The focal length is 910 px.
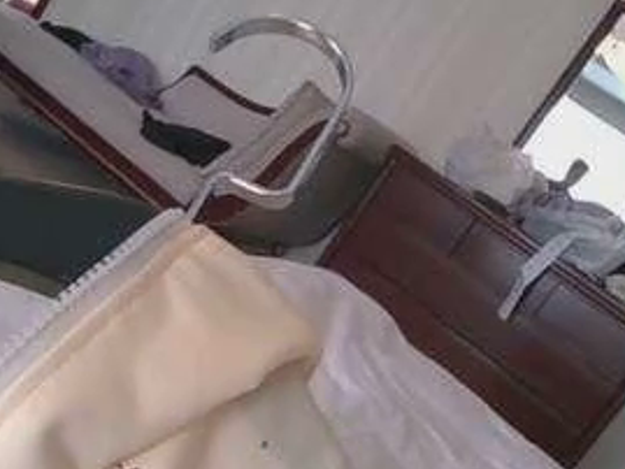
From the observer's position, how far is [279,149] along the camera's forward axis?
3213mm

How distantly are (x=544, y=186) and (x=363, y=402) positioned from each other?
2.343 meters

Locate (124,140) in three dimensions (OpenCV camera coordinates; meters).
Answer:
(-0.703, -0.345, 3.455)

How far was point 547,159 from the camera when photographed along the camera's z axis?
3554 millimetres

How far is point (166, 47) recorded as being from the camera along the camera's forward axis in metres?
4.360

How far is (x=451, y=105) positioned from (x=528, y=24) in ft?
1.397

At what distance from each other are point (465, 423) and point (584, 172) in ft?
7.398

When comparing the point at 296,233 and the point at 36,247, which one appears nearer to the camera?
the point at 36,247

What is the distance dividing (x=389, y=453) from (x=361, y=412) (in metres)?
0.077

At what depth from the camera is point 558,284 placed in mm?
3042

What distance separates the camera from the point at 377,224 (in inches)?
130.66

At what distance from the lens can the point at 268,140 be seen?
3285 millimetres

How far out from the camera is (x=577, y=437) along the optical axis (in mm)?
2960

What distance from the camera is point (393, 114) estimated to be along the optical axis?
3.874m

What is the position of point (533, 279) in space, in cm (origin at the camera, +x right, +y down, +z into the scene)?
(73.5, 15.4, 304.2)

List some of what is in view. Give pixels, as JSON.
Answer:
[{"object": "cream fabric", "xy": [184, 398]}]

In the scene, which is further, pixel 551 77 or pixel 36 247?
pixel 551 77
